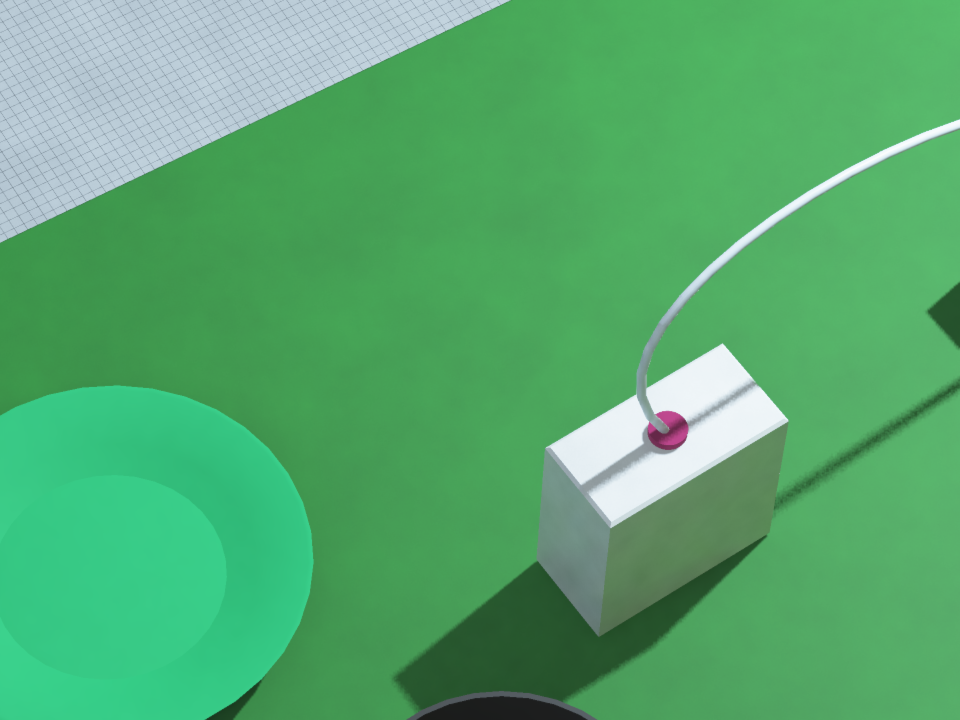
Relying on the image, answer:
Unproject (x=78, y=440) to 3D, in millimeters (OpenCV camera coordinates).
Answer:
(-230, 46, 2349)

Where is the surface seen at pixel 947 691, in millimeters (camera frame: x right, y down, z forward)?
(261, 185, 2290)

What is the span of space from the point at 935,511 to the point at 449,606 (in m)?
0.29

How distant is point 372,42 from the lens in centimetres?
353.7

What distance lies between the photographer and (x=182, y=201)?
2.45 m

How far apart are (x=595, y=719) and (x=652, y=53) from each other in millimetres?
519

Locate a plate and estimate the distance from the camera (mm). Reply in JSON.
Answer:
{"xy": [141, 557], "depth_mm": 2318}

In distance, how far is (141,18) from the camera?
354.4cm

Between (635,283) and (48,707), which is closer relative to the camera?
(48,707)

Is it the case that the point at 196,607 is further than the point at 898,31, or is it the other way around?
the point at 898,31

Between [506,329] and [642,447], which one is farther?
[506,329]

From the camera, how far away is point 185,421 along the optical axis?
2350mm

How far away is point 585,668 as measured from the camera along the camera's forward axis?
2292mm

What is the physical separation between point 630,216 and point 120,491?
13.99 inches

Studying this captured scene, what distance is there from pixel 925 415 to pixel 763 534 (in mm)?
129

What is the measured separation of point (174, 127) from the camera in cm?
348.3

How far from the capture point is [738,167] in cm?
247.7

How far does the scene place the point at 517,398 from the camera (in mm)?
2385
